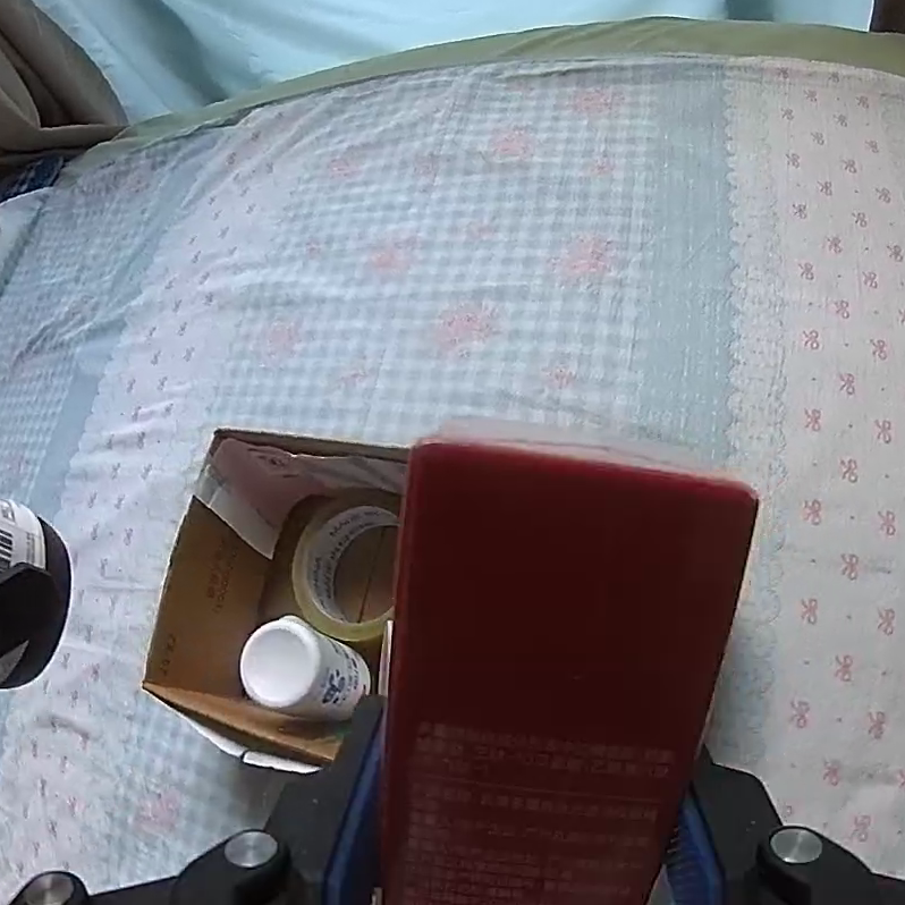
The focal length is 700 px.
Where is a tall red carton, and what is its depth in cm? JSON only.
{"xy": [561, 707], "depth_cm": 8.0}
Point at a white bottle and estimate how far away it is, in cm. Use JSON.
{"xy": [301, 667], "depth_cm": 34.4}
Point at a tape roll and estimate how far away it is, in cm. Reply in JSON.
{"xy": [352, 559], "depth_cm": 47.2}
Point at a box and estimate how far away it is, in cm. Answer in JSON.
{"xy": [199, 605], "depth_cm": 41.6}
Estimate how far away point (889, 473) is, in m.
0.391
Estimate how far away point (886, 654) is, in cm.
36.3
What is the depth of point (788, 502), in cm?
40.5
